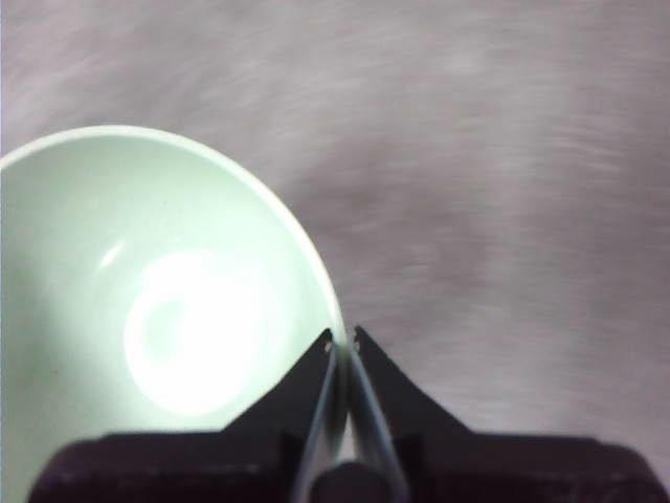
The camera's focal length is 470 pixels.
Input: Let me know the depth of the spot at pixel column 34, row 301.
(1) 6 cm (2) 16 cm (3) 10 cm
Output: 2
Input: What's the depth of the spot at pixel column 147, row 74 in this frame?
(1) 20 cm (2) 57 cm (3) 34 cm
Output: 3
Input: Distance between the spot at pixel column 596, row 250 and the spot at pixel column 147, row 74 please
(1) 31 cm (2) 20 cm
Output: 1
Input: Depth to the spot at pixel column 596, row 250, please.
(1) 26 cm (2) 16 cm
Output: 1
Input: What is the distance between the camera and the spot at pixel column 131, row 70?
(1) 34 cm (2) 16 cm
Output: 1
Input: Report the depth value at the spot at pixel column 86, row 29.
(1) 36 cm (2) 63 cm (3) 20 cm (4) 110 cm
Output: 1
